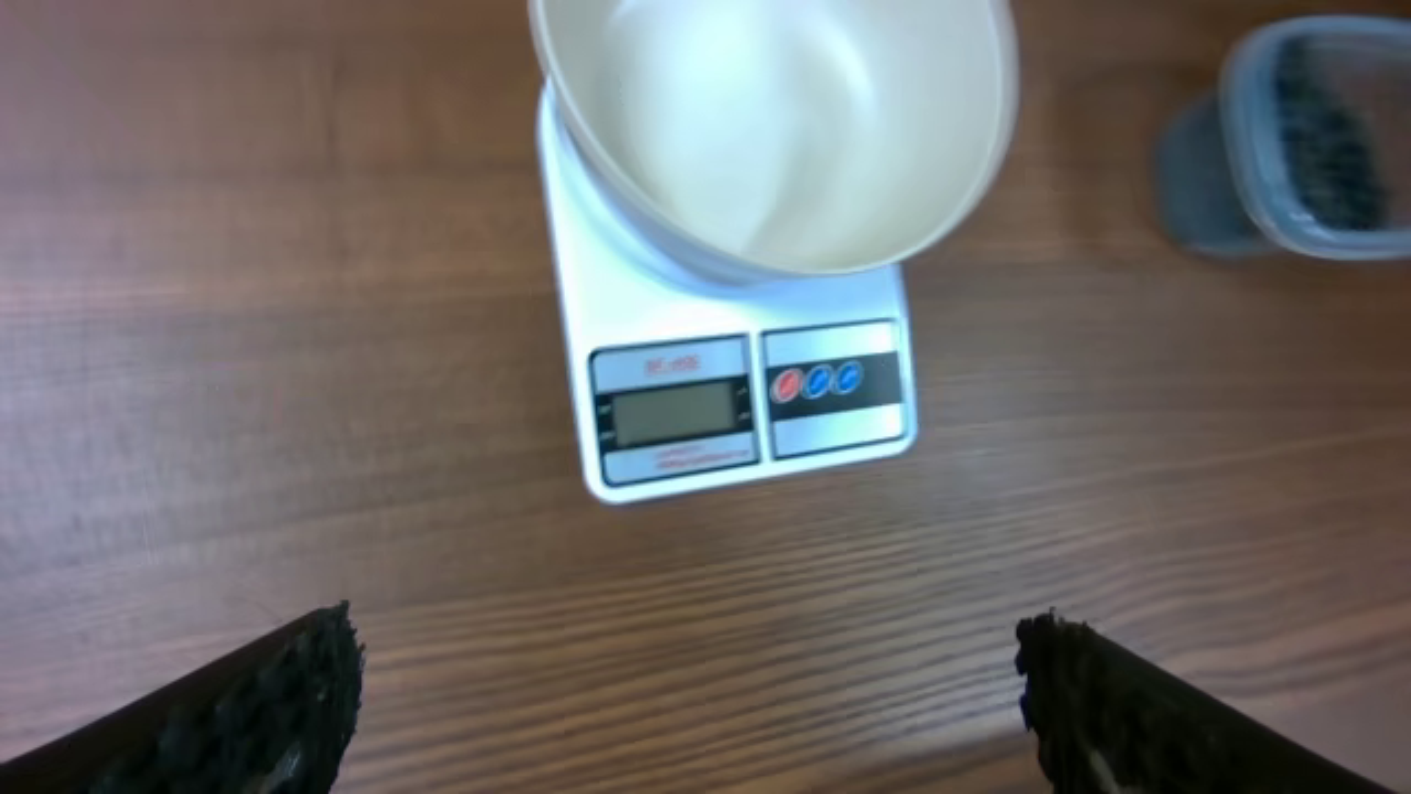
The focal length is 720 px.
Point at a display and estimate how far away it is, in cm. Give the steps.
Pixel: (658, 415)
Edge pixels: (615, 421), (733, 405)
Size in the image = √((733 − 615)² + (421 − 405)²) = 119 px
Real size ≈ 4.9 cm
Distance from the camera = focal length × real size ÷ size in the image = 720 × 4.9 ÷ 119 = 29.6 cm
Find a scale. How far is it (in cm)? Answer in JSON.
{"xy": [741, 382], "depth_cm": 30.0}
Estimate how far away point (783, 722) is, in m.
0.314
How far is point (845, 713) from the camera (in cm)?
32.3
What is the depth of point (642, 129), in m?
0.280
